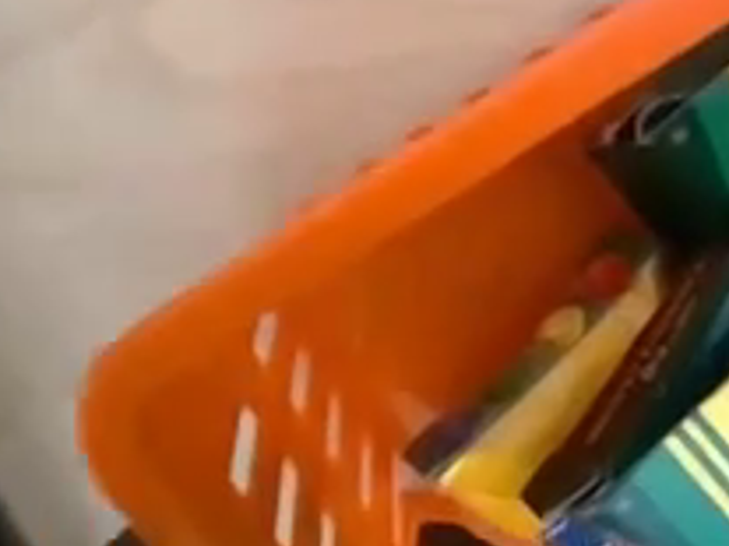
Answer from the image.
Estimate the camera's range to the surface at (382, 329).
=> roughly 15.7 cm
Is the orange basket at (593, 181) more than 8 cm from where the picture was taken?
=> yes
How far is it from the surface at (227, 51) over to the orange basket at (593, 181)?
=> roughly 5.1 cm
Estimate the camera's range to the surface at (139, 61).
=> roughly 13.5 cm
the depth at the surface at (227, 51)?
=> roughly 13.7 cm
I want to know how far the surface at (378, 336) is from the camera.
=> roughly 15.7 cm
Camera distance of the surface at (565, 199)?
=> roughly 15.6 cm
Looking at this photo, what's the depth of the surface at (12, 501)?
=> roughly 15.5 cm
